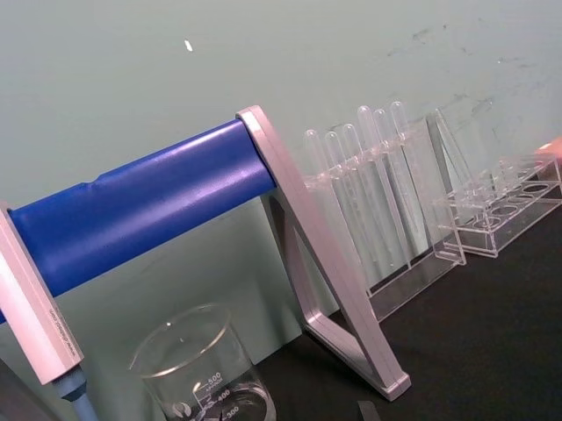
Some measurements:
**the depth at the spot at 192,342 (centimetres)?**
Maybe 35.7 cm.

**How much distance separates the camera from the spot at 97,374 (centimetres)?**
That's 40.4 cm.

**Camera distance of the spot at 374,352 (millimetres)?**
That's 337 mm.

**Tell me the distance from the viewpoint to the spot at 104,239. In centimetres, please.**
Somewhere near 25.7 cm.

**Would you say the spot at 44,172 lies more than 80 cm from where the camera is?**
No.

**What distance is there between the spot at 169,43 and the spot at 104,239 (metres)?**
About 0.270 m, straight-line.

